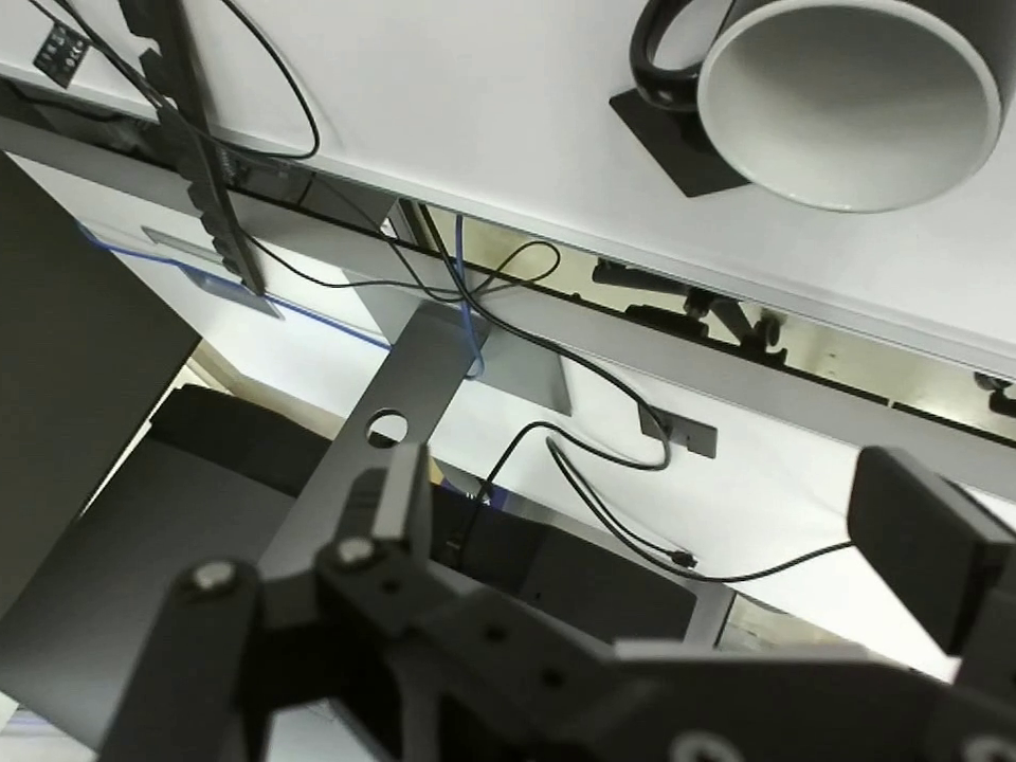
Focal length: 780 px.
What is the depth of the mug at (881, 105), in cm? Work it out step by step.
True size ≈ 11.1 cm
Edges: (654, 105), (1009, 105)
Size in the image = 1009 - 654 = 355 px
Distance from the camera = focal length × true size / size in the image = 780 × 11.1 / 355 = 24.4 cm
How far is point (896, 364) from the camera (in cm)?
58.2
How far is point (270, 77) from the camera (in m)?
0.525
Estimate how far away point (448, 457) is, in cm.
129.6
